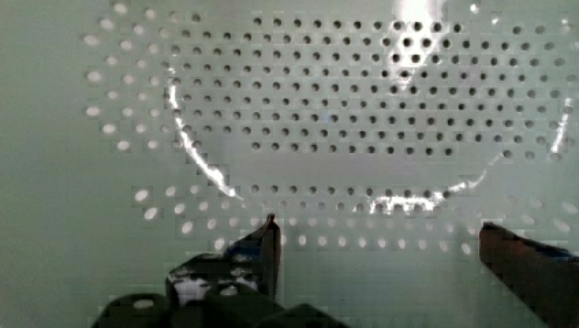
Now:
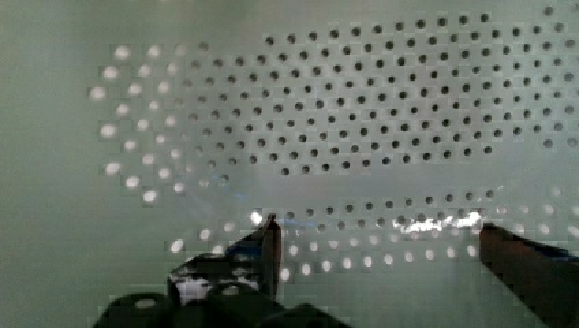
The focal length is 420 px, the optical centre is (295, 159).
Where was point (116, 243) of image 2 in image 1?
out of view
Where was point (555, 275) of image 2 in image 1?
on the gripper
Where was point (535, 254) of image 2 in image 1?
on the gripper
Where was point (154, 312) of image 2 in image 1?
on the gripper
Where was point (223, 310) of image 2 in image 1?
on the gripper
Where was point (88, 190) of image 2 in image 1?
out of view
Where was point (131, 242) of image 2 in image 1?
out of view
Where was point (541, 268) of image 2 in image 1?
on the gripper
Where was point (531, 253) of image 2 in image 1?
on the gripper
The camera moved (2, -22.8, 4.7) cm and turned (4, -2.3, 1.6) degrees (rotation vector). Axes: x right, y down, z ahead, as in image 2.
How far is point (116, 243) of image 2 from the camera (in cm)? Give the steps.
Same point in image 1: out of view, so can't triangulate
Depth ≈ 17.3 cm
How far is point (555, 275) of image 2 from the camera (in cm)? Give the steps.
Same point in image 1: it moves with the camera, so can't triangulate
Depth ≈ 12.4 cm
